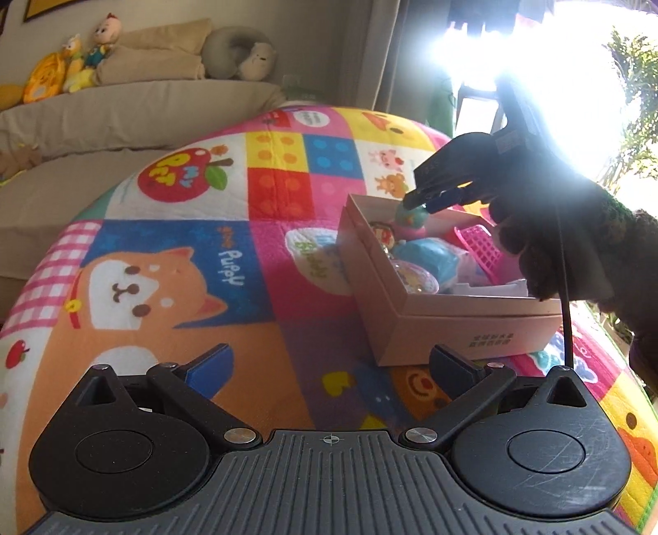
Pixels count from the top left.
**Question:** Which is further off, the point at <411, 218> or the spot at pixel <304, 41>?
**Answer:** the spot at pixel <304, 41>

**Question:** Range to the spot at pixel <320, 291>?
**Answer:** 29.0 centimeters

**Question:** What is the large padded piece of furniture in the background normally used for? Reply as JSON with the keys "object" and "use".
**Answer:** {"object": "sofa", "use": "sitting or lounging"}

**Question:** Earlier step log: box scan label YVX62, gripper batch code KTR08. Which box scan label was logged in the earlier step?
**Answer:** The label was YVX62.

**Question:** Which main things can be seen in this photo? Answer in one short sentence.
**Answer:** There is an open box of small colourful items on a patterned cover, a sofa with toys and cushions, and a second gripper held by a gloved hand.

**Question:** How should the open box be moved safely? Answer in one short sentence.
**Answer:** Keep it level and support it from below so that nothing spills out of the open top.

